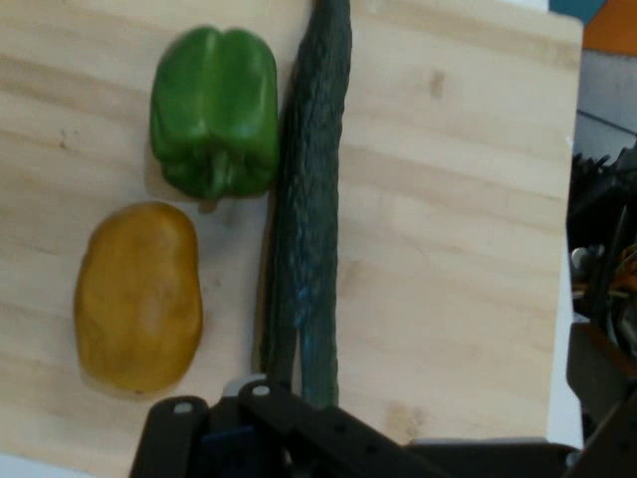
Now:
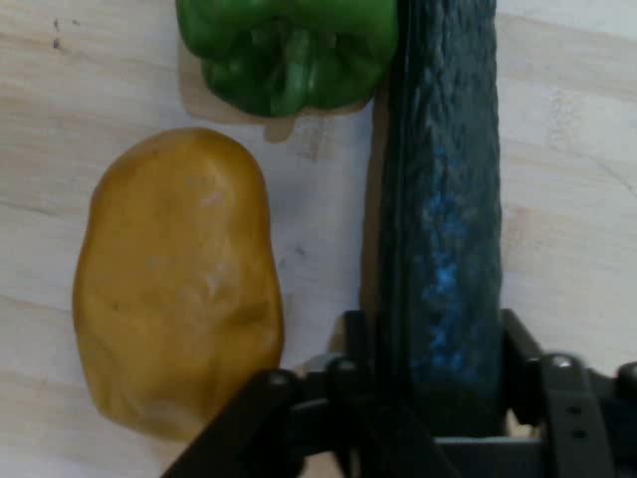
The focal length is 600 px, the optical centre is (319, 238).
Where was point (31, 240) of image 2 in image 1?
[37, 270]
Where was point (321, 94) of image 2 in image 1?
[235, 187]
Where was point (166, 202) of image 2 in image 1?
[137, 242]
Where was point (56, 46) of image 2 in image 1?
[61, 146]
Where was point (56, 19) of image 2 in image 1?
[62, 129]
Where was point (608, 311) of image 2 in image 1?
[404, 325]
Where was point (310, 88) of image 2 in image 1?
[228, 183]
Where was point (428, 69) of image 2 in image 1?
[296, 176]
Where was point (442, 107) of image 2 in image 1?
[300, 197]
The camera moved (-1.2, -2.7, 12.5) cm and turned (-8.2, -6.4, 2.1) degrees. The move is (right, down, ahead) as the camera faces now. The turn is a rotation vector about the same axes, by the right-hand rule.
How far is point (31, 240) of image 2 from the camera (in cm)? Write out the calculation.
Match in image 1: (37, 270)
Lens distortion: small
With the camera's turn undone = (37, 270) rotated by (8.2, 6.4, -2.1) degrees = (115, 193)
Parallax in x = 115 - 31 = 84 px
Pixels from centre = 115 - 319 = -204 px
Depth = (focal length * move right - pixels from centre * move ahead) / parallax = (600 * (-1.2) - (-204) * 12.5) / 84 = (-720 - (-2550)) / 84 = 1830 / 84 = 21.8 cm
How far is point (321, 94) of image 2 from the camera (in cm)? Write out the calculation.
Match in image 1: (235, 187)
Lens distortion: small
With the camera's turn undone = (235, 187) rotated by (8.2, 6.4, -2.1) degrees = (298, 102)
Parallax in x = 298 - 321 = -23 px
Pixels from centre = 298 - 319 = -21 px
Depth = (focal length * move right - pixels from centre * move ahead) / parallax = (600 * (-1.2) - (-21) * 12.5) / (-23) = (-720 - (-262.5)) / (-23) = -457.5 / (-23) = 19.9 cm
